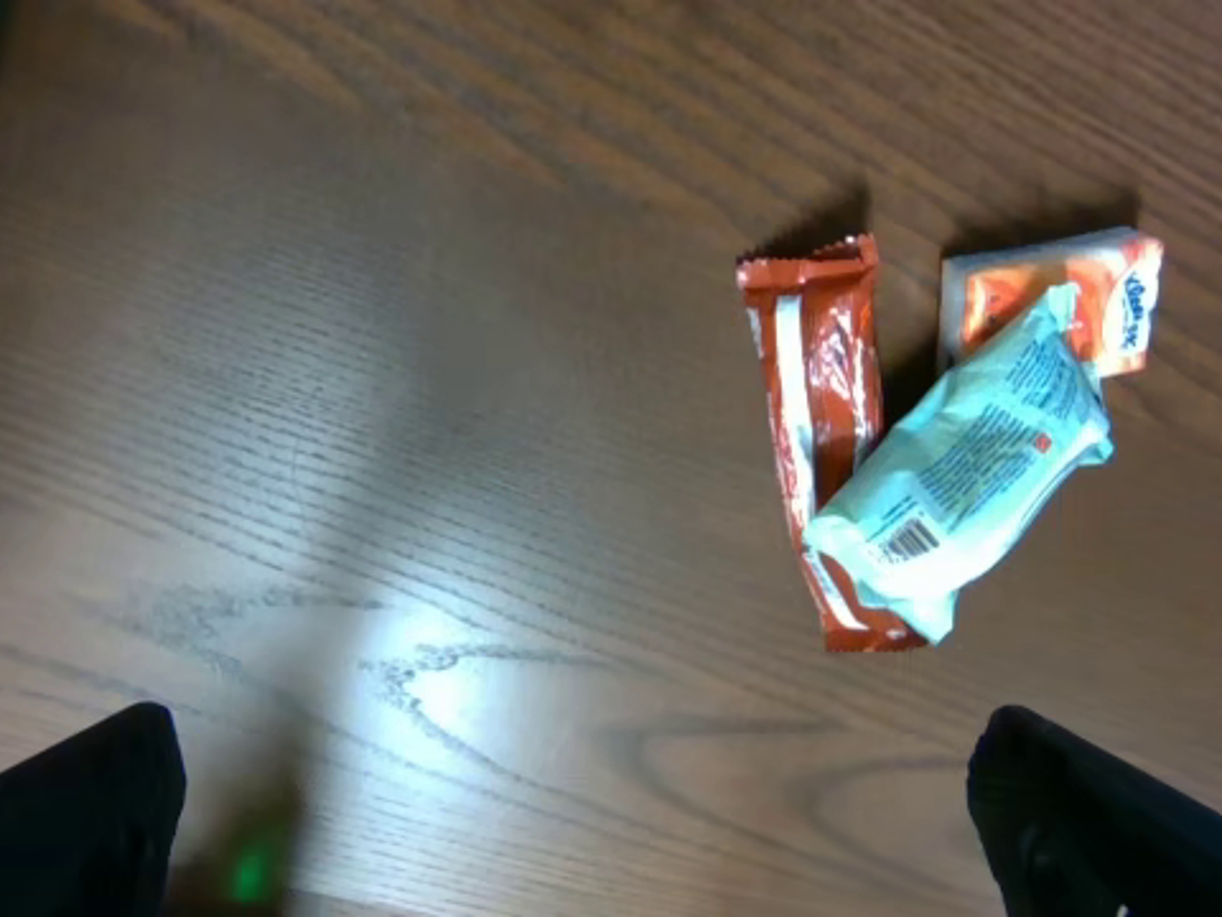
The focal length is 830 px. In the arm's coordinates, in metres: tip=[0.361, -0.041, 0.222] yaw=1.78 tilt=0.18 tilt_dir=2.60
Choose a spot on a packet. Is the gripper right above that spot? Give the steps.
Packet: at (927, 518)
Going straight down, the gripper lands at: (495, 353)
Offset right in the picture ≈ 0.148 m
Offset up in the picture ≈ -0.048 m
Picture right, in the arm's axes = (cos(yaw), sin(yaw)) = (cos(1.78), sin(1.78)) = (-0.208, 0.978)
Picture up, in the arm's axes = (-sin(yaw), cos(yaw)) = (-0.978, -0.208)
Move = offset right × picture right + offset up × picture up = 0.148 × (-0.208, 0.978) + (-0.048) × (-0.978, -0.208) = (0.016, 0.155) m
Goal = tip + move = (0.361, -0.041) + (0.016, 0.155) = (0.377, 0.114) m
Distance to move = √(0.016² + 0.155²) = 0.156 m
Lined up (within 0.02 m)? 0.156 ≥ 0.02, so no
